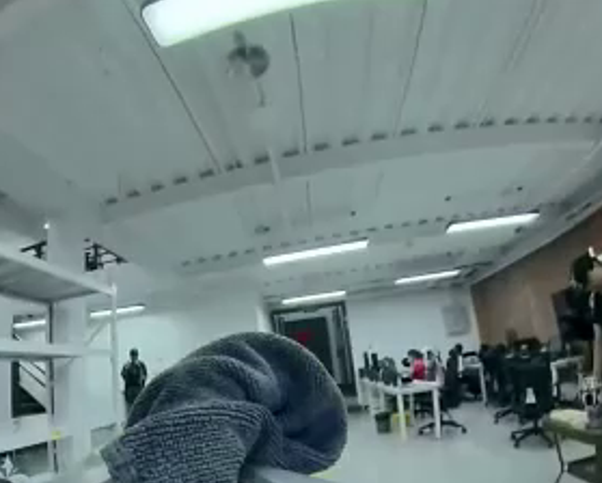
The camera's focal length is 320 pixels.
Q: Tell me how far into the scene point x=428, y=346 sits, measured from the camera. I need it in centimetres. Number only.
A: 585.9
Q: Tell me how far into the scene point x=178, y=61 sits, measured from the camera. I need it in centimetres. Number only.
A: 169.7
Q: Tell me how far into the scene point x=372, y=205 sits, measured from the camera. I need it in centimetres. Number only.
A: 402.4
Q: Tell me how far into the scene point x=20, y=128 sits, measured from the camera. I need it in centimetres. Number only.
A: 162.2
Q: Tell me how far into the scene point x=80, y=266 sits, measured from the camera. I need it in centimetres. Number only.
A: 230.5
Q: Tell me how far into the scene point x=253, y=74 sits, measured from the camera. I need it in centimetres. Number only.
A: 146.6
